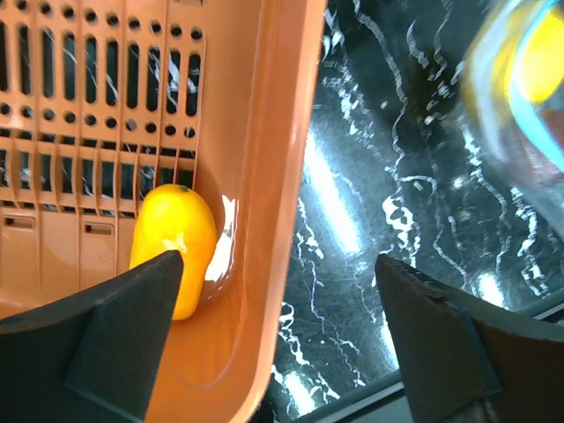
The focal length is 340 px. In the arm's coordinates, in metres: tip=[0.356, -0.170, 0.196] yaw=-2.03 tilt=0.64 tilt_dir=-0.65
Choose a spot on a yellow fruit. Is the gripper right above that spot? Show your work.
Yellow fruit: pixel (174, 219)
Going straight down, the gripper lands at: (278, 258)
Gap right in the picture ~ -0.061 m
Gap up in the picture ~ -0.009 m, after correcting for the viewing angle (in raw pixels, the point is above the landing spot)
Picture right, in the arm's axes = (cos(yaw), sin(yaw)) = (cos(-2.03), sin(-2.03)) = (-0.443, -0.896)
Picture up, in the arm's axes = (-sin(yaw), cos(yaw)) = (0.896, -0.443)
Move = gap right * picture right + gap up * picture up = -0.061 * (-0.443, -0.896) + (-0.009) * (0.896, -0.443) = (0.019, 0.059) m
Target = tip + move = (0.356, -0.170) + (0.019, 0.059) = (0.375, -0.111) m
Distance to move = sqrt(0.019**2 + 0.059**2) = 0.062 m
Lined up (within 0.02 m)? 0.062 >= 0.02, so no
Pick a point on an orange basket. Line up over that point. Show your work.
Orange basket: pixel (128, 97)
Going straight down, the gripper lands at: (278, 258)
Gap right in the picture ~ -0.104 m
Gap up in the picture ~ 0.079 m
Picture right, in the arm's axes = (cos(yaw), sin(yaw)) = (cos(-2.03), sin(-2.03)) = (-0.443, -0.896)
Picture up, in the arm's axes = (-sin(yaw), cos(yaw)) = (0.896, -0.443)
Move = gap right * picture right + gap up * picture up = -0.104 * (-0.443, -0.896) + 0.079 * (0.896, -0.443) = (0.117, 0.058) m
Target = tip + move = (0.356, -0.170) + (0.117, 0.058) = (0.473, -0.112) m
Distance to move = sqrt(0.117**2 + 0.058**2) = 0.131 m
Lined up to begin with (within 0.02 m)? 0.131 >= 0.02, so no
